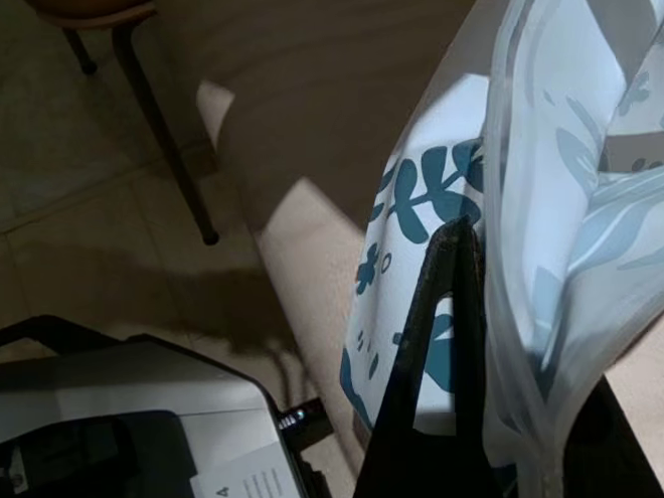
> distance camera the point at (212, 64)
10.2 inches
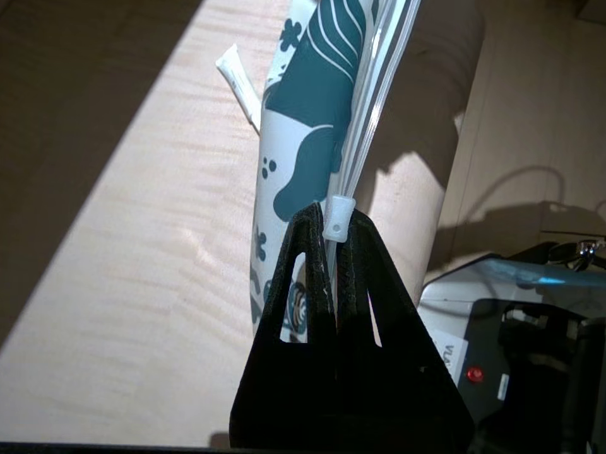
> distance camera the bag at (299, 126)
5.6 inches
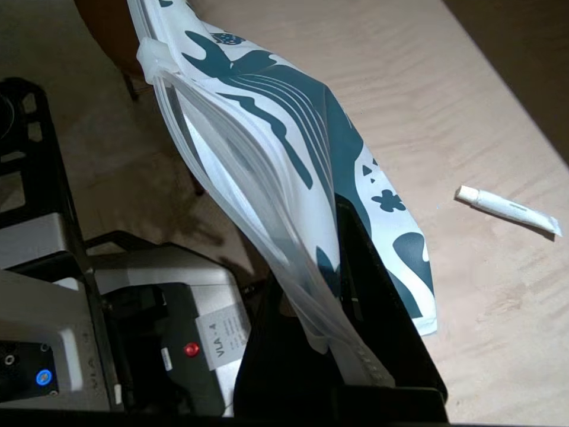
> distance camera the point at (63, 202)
19.3 inches
